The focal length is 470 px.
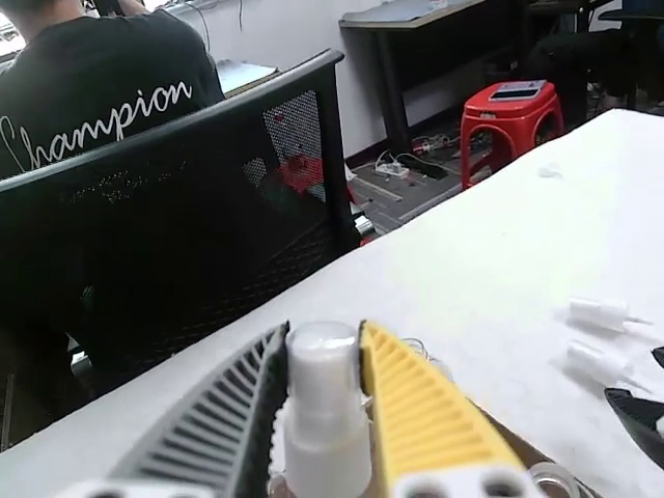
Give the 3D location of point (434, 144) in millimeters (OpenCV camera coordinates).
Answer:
(515, -536, 2364)

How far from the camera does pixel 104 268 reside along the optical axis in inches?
24.57

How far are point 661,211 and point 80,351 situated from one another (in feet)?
2.510

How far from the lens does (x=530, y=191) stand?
549 millimetres

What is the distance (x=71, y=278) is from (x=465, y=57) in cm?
211.8

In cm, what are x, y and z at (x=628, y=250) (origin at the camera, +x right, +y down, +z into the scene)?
(27.0, 0.0, 42.9)

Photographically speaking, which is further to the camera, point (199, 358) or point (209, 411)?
point (199, 358)

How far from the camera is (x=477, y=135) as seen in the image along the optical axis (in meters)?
1.684

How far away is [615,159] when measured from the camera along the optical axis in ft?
1.837

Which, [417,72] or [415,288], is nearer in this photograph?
[415,288]

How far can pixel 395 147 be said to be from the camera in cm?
233.8

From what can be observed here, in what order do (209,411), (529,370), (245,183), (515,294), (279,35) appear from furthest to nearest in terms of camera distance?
1. (279,35)
2. (245,183)
3. (515,294)
4. (529,370)
5. (209,411)

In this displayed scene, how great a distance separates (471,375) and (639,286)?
0.165m

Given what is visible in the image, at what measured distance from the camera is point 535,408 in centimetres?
32.5

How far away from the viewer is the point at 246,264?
28.28 inches

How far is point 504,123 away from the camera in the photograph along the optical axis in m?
1.491

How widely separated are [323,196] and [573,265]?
383 millimetres

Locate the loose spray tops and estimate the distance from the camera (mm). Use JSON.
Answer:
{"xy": [601, 312], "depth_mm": 360}
